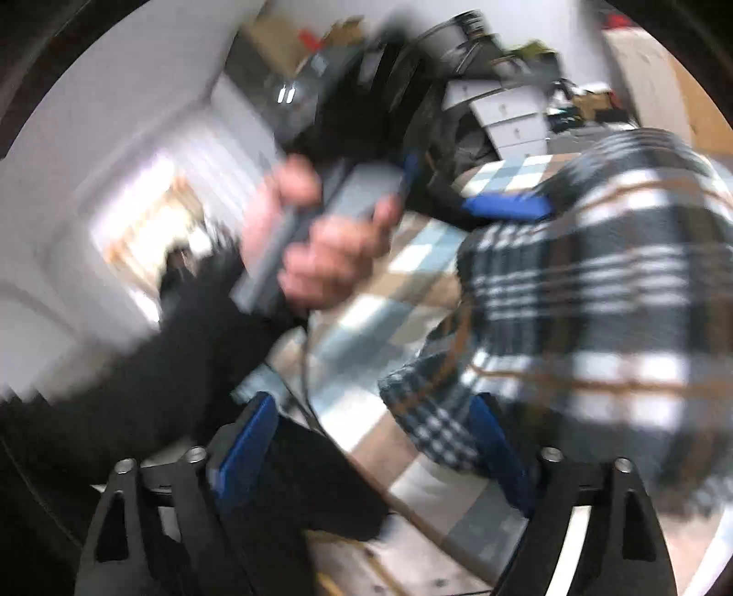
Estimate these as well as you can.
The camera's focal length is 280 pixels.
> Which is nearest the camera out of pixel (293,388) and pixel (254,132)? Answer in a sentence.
Pixel (293,388) and pixel (254,132) differ in depth, and the closer of them is pixel (293,388).
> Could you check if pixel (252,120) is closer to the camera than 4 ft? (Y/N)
N
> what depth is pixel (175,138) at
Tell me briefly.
Pixel (175,138) appears at a camera distance of 7.3 ft.
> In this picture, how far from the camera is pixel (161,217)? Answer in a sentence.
From the viewpoint of this photo, pixel (161,217) is 8.1 ft away.
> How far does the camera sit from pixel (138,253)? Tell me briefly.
Pixel (138,253) has a depth from the camera of 7.9 ft.
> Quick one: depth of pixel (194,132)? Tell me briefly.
The picture puts pixel (194,132) at a depth of 7.6 ft.
